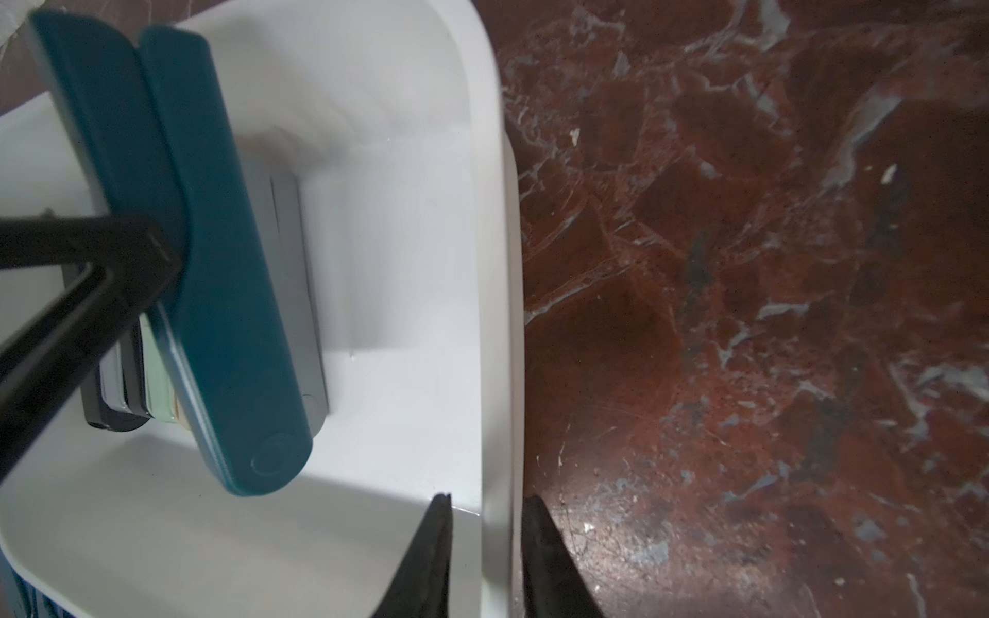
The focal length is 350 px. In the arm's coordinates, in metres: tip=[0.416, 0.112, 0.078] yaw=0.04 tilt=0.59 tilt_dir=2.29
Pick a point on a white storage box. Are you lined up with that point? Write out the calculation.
White storage box: pixel (362, 93)
Going straight down, the gripper lands at: (485, 509)
Offset right in the image ≈ -0.070 m
Offset up in the image ≈ 0.135 m
Image right, in the arm's axes = (cos(yaw), sin(yaw)) = (cos(0.04), sin(0.04)) = (0.999, 0.040)
Image up, in the arm's axes = (-sin(yaw), cos(yaw)) = (-0.040, 0.999)
Move = offset right × image right + offset up × image up = -0.070 × (0.999, 0.040) + 0.135 × (-0.040, 0.999) = (-0.075, 0.132) m
Target = tip + move = (0.416, 0.112) + (-0.075, 0.132) = (0.341, 0.244) m
Distance to move = √((-0.075)² + 0.132²) = 0.152 m
Lined up (within 0.02 m)? 0.152 ≥ 0.02, so no
